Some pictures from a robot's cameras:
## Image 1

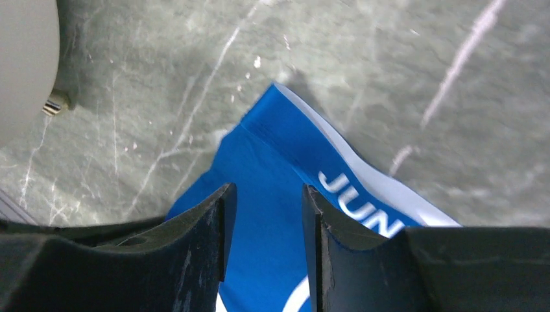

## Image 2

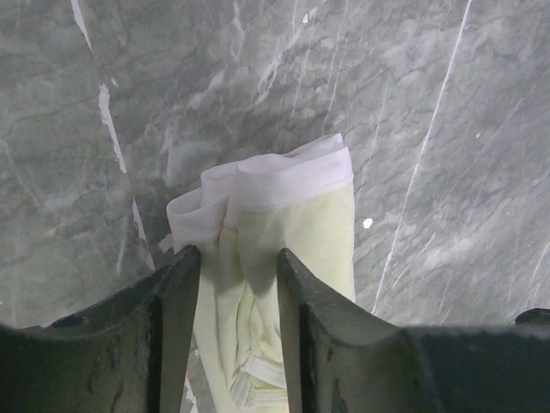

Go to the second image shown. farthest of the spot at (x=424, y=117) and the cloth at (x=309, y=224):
the spot at (x=424, y=117)
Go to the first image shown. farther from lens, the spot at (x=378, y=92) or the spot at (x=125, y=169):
the spot at (x=125, y=169)
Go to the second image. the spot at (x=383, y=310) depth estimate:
24 cm
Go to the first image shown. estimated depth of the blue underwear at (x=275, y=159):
18 cm
